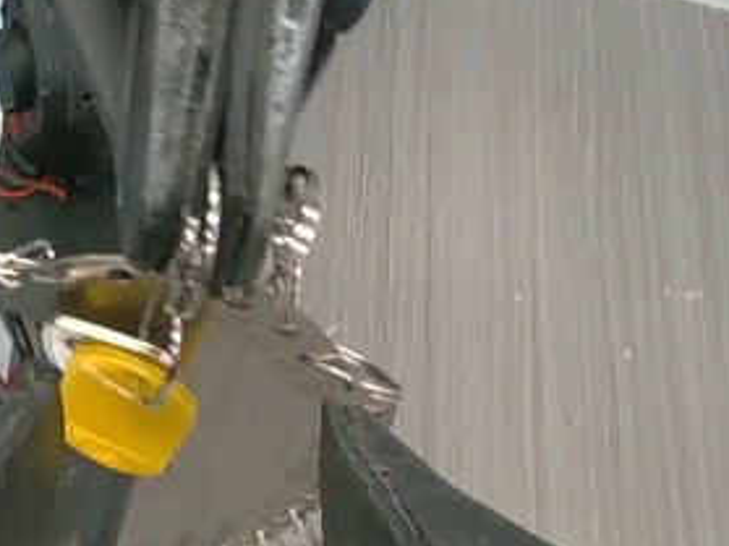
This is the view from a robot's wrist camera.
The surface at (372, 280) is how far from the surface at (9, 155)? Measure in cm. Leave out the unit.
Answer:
21.4
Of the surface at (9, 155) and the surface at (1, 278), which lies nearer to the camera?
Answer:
surface at (1, 278)
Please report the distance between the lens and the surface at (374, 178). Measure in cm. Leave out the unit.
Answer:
62.1
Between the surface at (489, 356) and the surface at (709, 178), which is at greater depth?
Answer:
surface at (709, 178)
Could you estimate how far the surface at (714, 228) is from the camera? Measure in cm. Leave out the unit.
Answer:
68.9
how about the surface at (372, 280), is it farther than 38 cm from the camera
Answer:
Yes.
